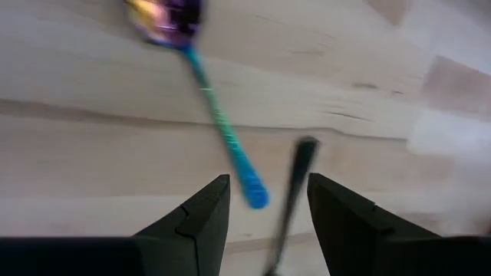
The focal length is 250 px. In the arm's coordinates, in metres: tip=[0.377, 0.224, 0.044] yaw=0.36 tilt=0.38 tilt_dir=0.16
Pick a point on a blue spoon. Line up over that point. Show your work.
Blue spoon: at (223, 131)
Where the gripper would land: (230, 136)
Offset right in the picture ≈ -0.005 m
Offset up in the picture ≈ 0.004 m
Picture right, in the arm's axes = (cos(yaw), sin(yaw)) = (cos(0.36), sin(0.36)) = (0.936, 0.352)
Picture up, in the arm's axes = (-sin(yaw), cos(yaw)) = (-0.352, 0.936)
Move = offset right × picture right + offset up × picture up = -0.005 × (0.936, 0.352) + 0.004 × (-0.352, 0.936) = (-0.006, 0.002) m
Goal = tip + move = (0.377, 0.224) + (-0.006, 0.002) = (0.371, 0.226) m
Distance to move = √((-0.006)² + 0.002²) = 0.006 m
Lined up already (within 0.02 m)? 0.006 < 0.02, so yes
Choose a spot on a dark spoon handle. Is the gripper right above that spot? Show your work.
Dark spoon handle: at (298, 182)
Where the gripper would land: (230, 136)
Offset right in the picture ≈ 0.054 m
Offset up in the picture ≈ -0.049 m
Picture right, in the arm's axes = (cos(yaw), sin(yaw)) = (cos(0.36), sin(0.36)) = (0.936, 0.352)
Picture up, in the arm's axes = (-sin(yaw), cos(yaw)) = (-0.352, 0.936)
Move = offset right × picture right + offset up × picture up = 0.054 × (0.936, 0.352) + (-0.049) × (-0.352, 0.936) = (0.068, -0.027) m
Goal = tip + move = (0.377, 0.224) + (0.068, -0.027) = (0.445, 0.197) m
Distance to move = √(0.068² + (-0.027)²) = 0.073 m
Lined up (within 0.02 m)? 0.073 ≥ 0.02, so no
